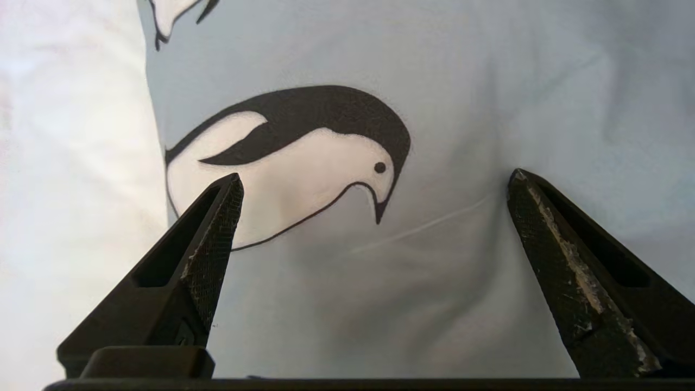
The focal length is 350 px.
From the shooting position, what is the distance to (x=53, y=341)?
0.285m

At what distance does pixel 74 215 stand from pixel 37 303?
7.9cm

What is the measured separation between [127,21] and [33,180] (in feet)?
0.634

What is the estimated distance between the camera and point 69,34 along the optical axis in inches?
15.34

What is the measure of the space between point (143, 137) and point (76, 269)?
13.1 cm

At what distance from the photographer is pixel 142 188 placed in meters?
0.317

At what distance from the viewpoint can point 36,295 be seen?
0.300 m

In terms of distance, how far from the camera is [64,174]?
0.334m

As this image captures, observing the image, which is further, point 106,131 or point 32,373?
point 106,131

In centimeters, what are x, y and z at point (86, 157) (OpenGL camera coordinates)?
(-25.5, 3.9, -33.6)

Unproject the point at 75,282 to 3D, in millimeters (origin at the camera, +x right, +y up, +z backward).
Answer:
(-236, -73, -299)

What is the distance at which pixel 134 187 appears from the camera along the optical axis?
0.319 metres

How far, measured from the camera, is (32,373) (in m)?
0.280

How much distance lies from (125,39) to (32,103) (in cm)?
11.8

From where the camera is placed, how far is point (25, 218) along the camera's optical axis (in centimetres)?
32.5

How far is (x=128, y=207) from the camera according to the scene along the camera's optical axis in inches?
12.33

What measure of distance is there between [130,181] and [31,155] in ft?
0.395

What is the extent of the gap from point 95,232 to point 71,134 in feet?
0.371

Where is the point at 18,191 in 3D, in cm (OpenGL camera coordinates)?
(-32.0, 0.5, -33.5)
